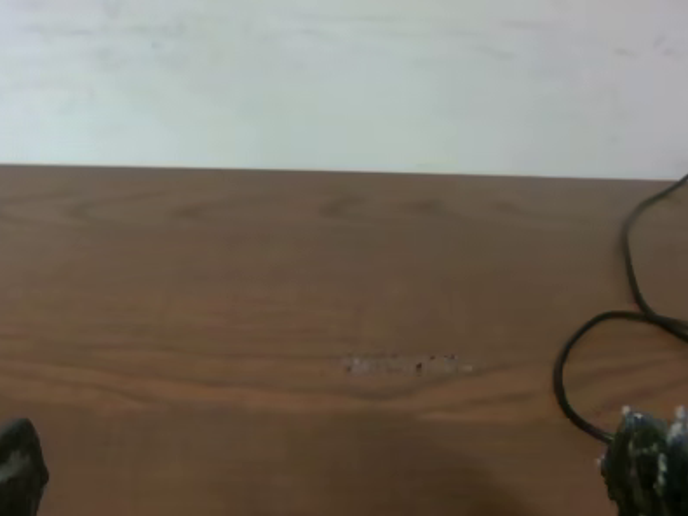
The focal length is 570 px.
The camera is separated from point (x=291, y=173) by 0.607m.
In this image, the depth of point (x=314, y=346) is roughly 0.369m.
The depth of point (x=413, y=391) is 0.337m.
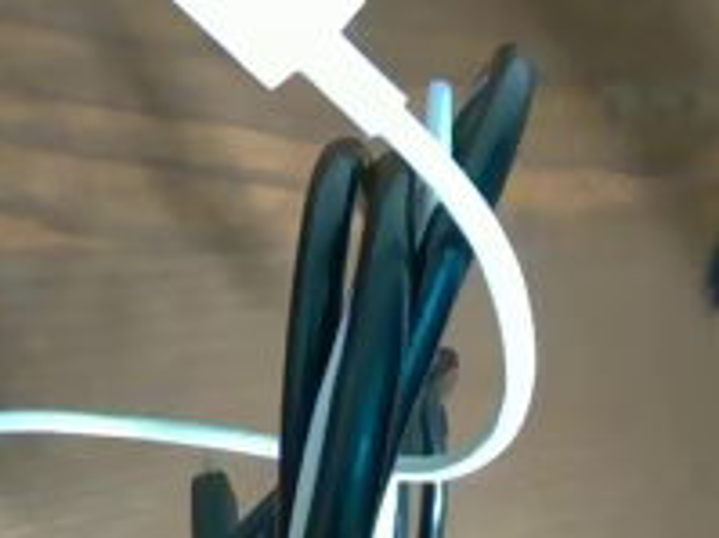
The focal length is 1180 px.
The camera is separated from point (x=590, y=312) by 0.412m.
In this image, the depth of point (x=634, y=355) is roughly 0.426m.
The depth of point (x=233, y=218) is 0.325m.
